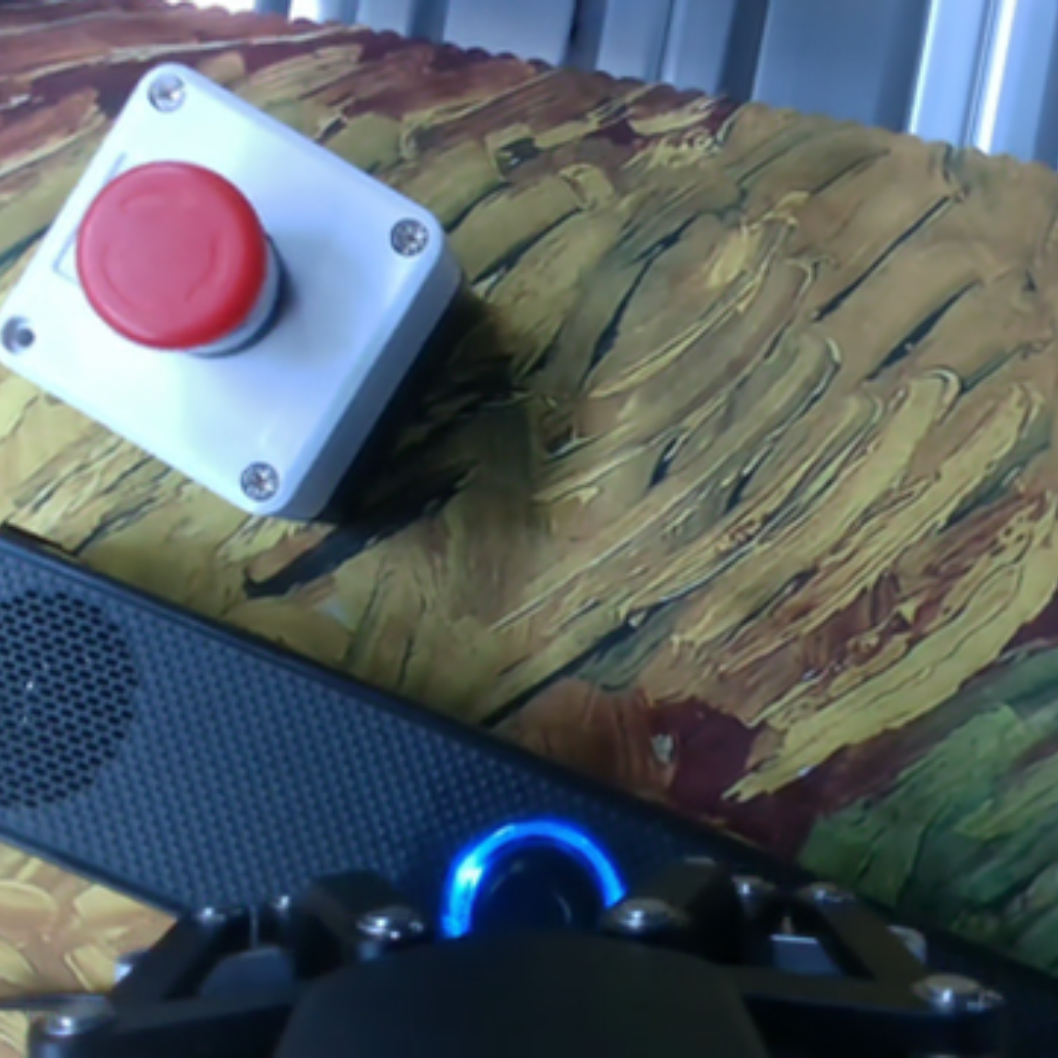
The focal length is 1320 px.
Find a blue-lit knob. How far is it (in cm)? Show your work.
Location: (536, 880)
Edge pixels: (447, 881), (614, 870)
Span in pixels = √((614 − 447)² + (881 − 870)²) = 167 px
True span ≈ 3.3 cm
Distance = focal length × true span ÷ span in pixels = 1320 × 3.3 ÷ 167 = 26.1 cm
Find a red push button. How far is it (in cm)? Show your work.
Location: (174, 265)
Edge pixels: (142, 166), (202, 347)
Span in pixels = √((202 − 142)² + (347 − 166)²) = 191 px
True span ≈ 3.4 cm
Distance = focal length × true span ÷ span in pixels = 1320 × 3.4 ÷ 191 = 23.5 cm
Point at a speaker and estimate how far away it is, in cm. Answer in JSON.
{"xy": [57, 709], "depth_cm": 28.0}
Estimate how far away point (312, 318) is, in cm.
26.5
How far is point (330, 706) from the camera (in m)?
0.278
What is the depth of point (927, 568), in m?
0.322
